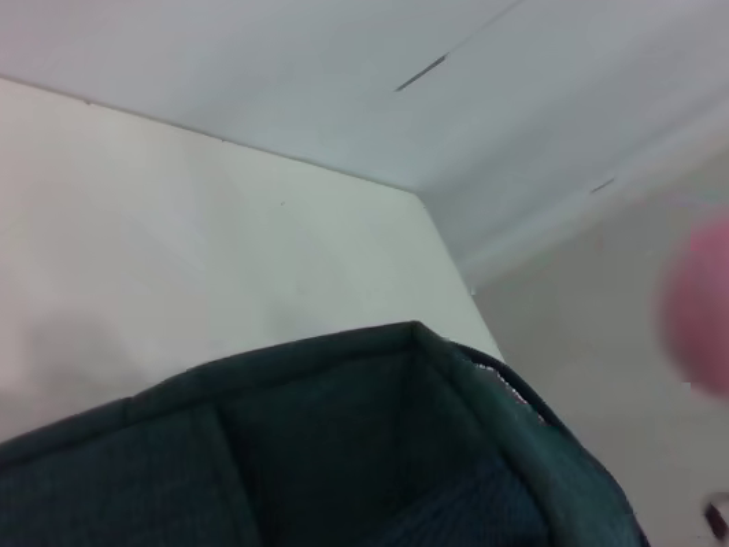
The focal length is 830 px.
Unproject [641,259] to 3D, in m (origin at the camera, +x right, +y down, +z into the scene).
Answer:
(0.486, -0.024, 1.465)

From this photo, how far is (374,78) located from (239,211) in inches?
5.56

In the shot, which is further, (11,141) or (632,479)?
(632,479)

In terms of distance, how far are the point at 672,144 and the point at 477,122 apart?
1.742 ft

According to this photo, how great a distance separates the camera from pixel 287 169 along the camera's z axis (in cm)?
66.3

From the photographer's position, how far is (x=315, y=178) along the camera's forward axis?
699 mm

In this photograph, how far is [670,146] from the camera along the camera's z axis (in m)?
1.202

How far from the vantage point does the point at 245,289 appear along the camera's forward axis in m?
0.529

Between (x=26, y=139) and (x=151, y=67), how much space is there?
86 millimetres

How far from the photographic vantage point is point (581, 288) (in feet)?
4.962

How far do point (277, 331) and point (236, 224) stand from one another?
0.078 m

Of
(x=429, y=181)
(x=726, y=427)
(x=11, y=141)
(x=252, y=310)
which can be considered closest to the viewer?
(x=11, y=141)

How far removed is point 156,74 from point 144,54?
0.024 m

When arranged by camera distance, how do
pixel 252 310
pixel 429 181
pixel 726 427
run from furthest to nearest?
1. pixel 726 427
2. pixel 429 181
3. pixel 252 310

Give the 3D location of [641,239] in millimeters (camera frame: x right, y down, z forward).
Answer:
(485, -60, 1460)

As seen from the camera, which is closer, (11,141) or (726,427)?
(11,141)

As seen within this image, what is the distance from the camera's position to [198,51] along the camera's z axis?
1.577ft

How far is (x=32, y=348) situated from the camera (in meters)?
0.364

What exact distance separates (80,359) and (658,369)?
1268 mm

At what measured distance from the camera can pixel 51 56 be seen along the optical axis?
16.97 inches

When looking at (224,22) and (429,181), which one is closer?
(224,22)

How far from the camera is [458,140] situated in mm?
809

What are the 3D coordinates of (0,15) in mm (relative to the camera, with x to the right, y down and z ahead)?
(-166, -118, 387)
